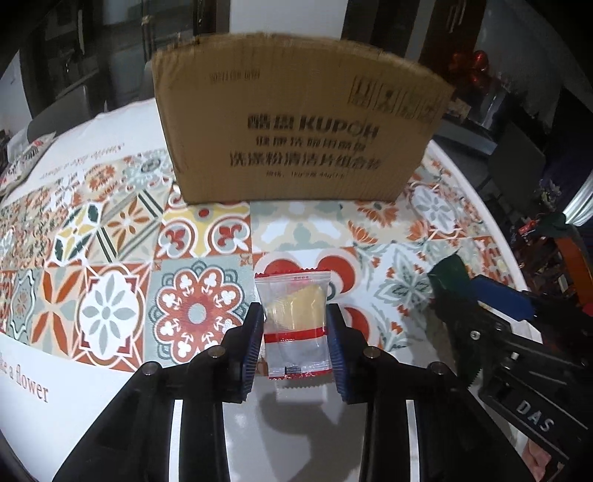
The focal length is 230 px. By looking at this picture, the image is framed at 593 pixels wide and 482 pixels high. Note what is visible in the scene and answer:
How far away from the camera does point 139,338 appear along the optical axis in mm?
141

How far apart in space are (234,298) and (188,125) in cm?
13.7

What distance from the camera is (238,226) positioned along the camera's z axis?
0.206m

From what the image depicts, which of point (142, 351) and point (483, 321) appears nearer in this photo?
point (483, 321)

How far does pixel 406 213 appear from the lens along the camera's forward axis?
0.241 meters

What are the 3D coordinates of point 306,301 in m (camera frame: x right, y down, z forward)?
(0.007, 0.027, 0.123)

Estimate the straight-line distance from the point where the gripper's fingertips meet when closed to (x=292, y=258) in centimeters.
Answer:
7.0

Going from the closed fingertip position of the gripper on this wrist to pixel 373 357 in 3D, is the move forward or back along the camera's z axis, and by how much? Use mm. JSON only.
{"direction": "back", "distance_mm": 56}

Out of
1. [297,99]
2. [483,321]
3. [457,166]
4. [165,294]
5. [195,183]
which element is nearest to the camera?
[483,321]

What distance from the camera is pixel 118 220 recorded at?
19.8cm

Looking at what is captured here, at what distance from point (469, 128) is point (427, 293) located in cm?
278.3

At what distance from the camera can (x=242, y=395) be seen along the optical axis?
0.067 metres

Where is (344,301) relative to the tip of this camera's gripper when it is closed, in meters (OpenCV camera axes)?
(0.041, 0.005, 0.047)

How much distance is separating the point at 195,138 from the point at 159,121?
0.983 ft

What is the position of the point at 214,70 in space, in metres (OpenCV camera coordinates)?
(-0.050, -0.115, 0.104)

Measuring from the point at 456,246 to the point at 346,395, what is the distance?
24.5 cm

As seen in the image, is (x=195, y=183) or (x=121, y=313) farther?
(x=195, y=183)

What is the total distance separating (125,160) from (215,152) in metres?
0.224

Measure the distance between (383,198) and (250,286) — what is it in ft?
0.566

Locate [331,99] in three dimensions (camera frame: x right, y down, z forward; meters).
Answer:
(0.026, -0.108, 0.134)

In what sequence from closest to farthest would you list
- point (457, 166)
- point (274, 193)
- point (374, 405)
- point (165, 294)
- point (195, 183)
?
point (374, 405) → point (165, 294) → point (195, 183) → point (274, 193) → point (457, 166)

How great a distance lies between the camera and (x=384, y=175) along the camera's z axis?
207 mm

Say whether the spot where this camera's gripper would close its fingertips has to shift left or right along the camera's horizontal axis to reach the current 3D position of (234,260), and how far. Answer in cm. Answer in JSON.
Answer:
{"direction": "left", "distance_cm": 5.0}

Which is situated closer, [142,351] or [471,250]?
[142,351]

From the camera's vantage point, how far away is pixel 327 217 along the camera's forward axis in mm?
223

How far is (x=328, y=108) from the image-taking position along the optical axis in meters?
0.141

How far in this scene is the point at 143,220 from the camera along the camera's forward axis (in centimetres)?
20.0
